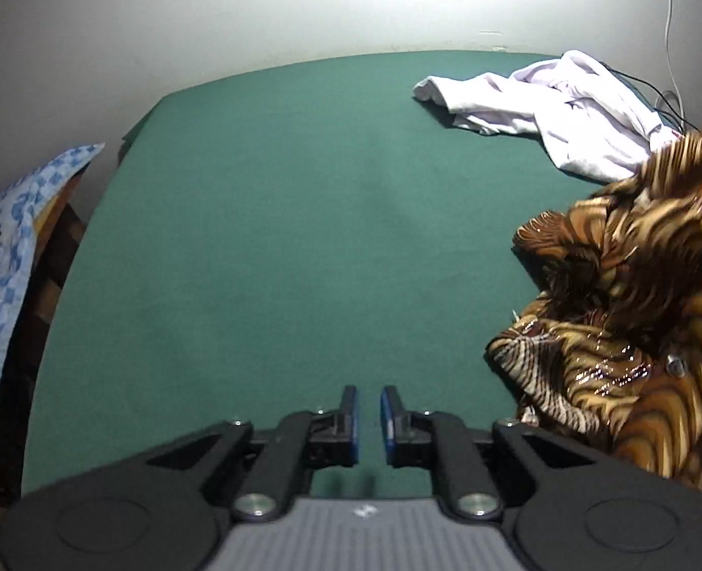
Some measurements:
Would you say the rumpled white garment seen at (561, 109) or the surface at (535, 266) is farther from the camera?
rumpled white garment seen at (561, 109)
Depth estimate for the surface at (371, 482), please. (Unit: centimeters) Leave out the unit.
19.0
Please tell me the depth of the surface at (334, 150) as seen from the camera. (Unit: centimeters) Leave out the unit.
36.9
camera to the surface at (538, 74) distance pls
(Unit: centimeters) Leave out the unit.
39.5
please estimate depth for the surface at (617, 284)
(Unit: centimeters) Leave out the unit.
18.3
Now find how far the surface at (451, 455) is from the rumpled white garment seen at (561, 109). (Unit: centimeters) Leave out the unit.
42.1
